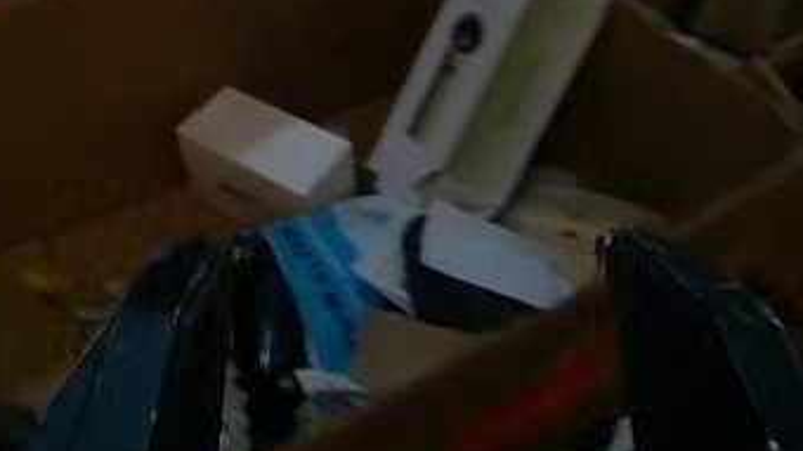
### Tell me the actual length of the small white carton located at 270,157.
10.8 cm.

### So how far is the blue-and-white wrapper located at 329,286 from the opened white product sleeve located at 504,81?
14.4 cm.

